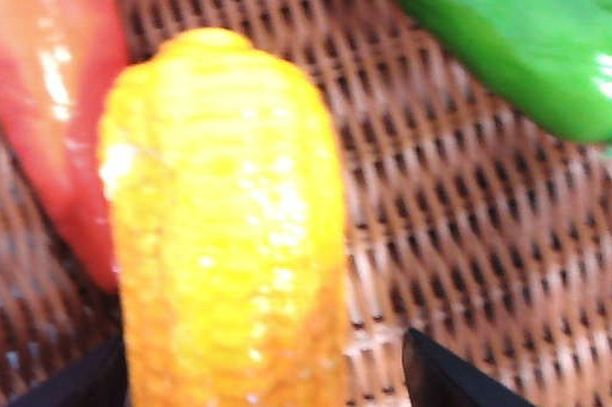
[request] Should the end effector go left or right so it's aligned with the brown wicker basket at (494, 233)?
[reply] Going by the photo, right.
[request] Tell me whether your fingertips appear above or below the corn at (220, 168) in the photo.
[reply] The fingertips appear below the corn at (220, 168) in the photo.
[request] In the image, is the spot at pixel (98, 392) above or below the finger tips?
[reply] In the image, the spot at pixel (98, 392) is below the finger tips.
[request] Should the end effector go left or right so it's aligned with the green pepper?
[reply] Going by the photo, right.
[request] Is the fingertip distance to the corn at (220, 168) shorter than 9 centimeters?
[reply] yep
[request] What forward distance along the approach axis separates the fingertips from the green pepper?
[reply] Something like 1.2 centimeters.
